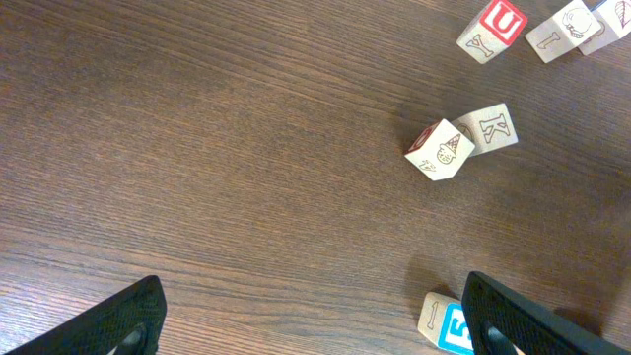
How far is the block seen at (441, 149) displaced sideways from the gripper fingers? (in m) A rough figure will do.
0.09 m right
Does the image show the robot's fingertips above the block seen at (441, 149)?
No
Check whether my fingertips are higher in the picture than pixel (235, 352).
Yes
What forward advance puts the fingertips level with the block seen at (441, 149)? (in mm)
Around 136 mm
